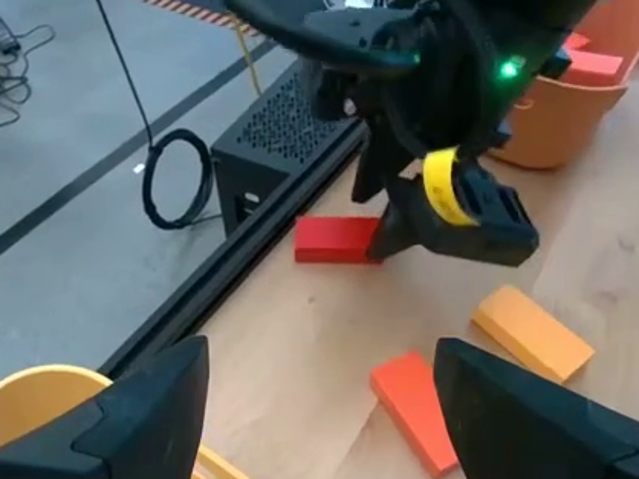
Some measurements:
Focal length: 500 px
[request] Left of the end effector or right of it, where's the red rectangular block at [332, 239]?
[reply] right
[request] In gripper-forward terms, how far away is the red rectangular block at [332, 239] from the tips? Give it in centimetres. Number only.
[reply] 21.8
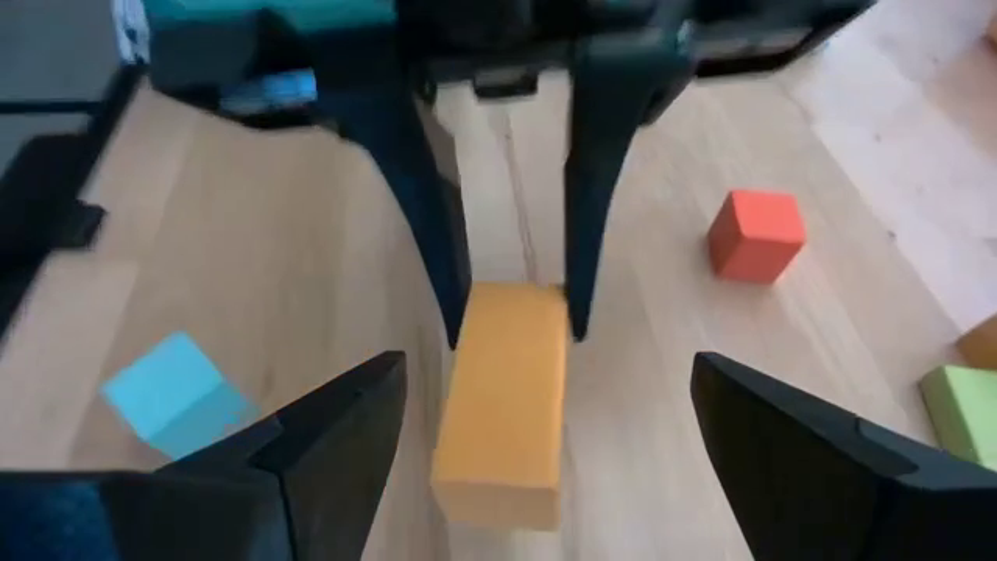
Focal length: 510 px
[request] Left of the end effector or right of it, where's the light blue block at [172, 395]?
[reply] left
[request] In gripper-forward terms, how far away is the light blue block at [172, 395] from the tips? Give it in centimetres. Number only.
[reply] 5.1
